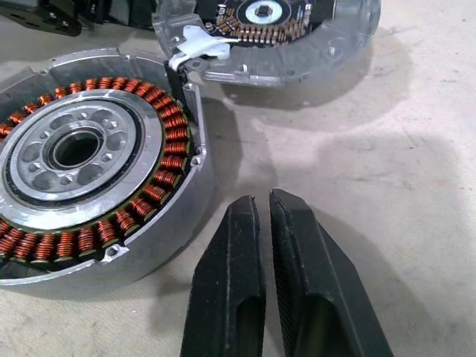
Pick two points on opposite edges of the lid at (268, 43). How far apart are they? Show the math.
True size: about 7.8 cm
Endpoints: (160, 43), (365, 43)
Size in pixels = 365 - 160 = 205 px
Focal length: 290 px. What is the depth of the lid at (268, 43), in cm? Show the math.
Distance from the camera = focal length * true size / size in pixels = 290 * 7.8 / 205 = 11.0 cm
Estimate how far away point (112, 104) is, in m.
0.106
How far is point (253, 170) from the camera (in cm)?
11.5
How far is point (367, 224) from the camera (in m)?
0.101
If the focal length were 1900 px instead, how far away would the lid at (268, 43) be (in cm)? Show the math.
Distance from the camera = focal length * true size / size in pixels = 1900 * 7.8 / 205 = 72.3 cm
